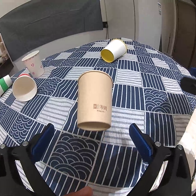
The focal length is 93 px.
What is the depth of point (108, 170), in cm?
10.5
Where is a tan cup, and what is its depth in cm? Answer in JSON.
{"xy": [94, 101], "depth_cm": 12.6}
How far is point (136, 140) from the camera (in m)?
0.087
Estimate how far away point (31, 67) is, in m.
0.260
